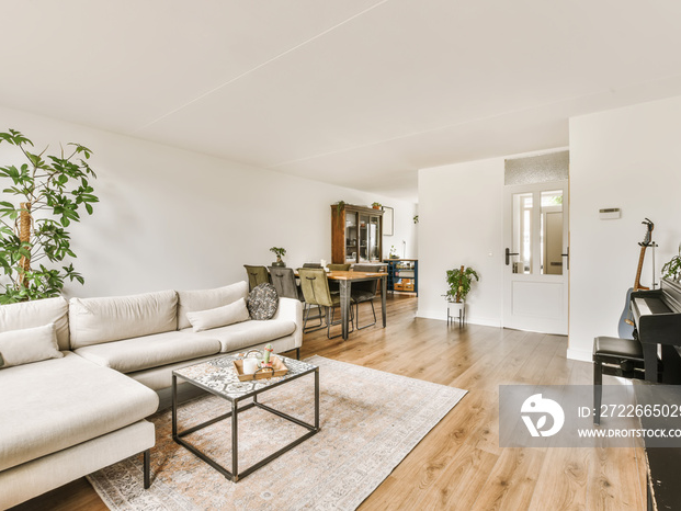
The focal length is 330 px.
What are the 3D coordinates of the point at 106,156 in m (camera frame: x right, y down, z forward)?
(-2.78, -1.18, 3.85)

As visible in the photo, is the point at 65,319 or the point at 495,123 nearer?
the point at 65,319

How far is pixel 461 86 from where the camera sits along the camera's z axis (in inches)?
112

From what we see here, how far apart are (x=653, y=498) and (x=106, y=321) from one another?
320 centimetres

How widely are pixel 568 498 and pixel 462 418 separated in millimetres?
777

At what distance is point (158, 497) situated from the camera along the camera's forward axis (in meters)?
1.55

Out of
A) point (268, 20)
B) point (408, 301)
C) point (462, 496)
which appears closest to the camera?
point (462, 496)

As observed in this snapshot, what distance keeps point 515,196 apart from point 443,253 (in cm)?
136

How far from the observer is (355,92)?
9.62ft

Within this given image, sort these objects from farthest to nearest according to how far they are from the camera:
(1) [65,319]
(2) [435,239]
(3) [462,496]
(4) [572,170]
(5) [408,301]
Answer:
(5) [408,301] → (2) [435,239] → (4) [572,170] → (1) [65,319] → (3) [462,496]

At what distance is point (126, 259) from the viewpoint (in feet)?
13.1

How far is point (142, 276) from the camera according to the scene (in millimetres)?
4137

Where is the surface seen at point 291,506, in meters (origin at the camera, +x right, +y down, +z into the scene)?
(-0.23, 1.14, 1.51)

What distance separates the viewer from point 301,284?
475 centimetres

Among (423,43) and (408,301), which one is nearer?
(423,43)

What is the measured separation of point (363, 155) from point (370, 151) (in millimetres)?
184

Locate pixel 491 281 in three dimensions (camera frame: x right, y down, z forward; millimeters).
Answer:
(2288, 393, 5201)

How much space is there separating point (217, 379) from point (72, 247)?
9.31 ft

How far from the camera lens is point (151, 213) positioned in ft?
13.9

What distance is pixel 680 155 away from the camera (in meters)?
3.19

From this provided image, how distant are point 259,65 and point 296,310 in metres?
2.24

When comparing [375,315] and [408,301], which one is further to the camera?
[408,301]

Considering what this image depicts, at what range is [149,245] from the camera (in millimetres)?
4210
